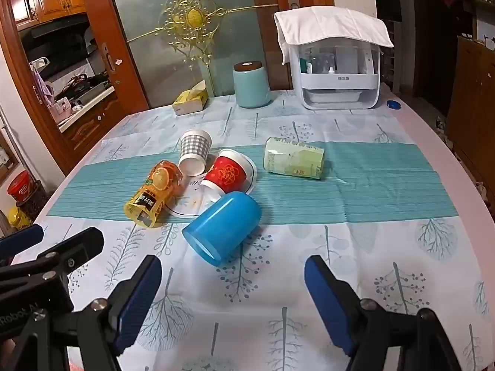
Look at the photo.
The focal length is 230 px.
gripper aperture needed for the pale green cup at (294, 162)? 6.1 centimeters
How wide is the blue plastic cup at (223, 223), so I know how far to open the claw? 6.7 centimeters
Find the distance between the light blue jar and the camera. 61.3 centimeters
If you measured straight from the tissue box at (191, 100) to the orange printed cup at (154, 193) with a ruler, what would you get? 45.2 centimeters
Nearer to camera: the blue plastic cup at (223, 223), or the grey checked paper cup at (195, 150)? The blue plastic cup
